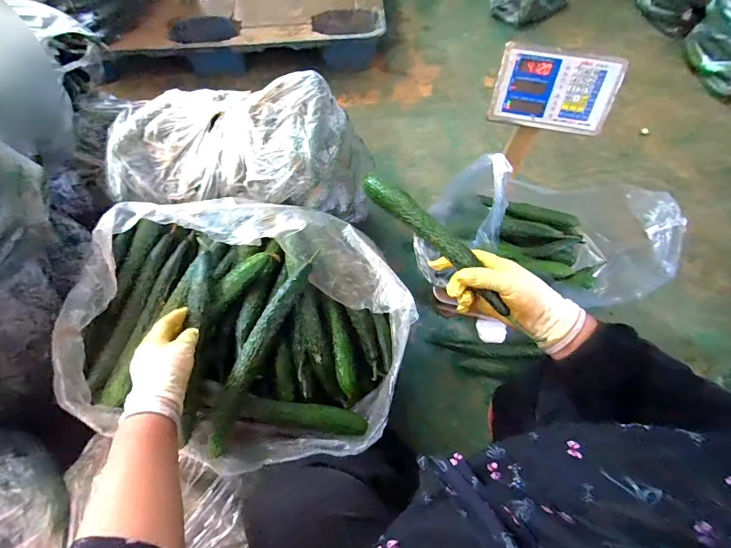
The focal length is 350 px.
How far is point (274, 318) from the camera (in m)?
0.502
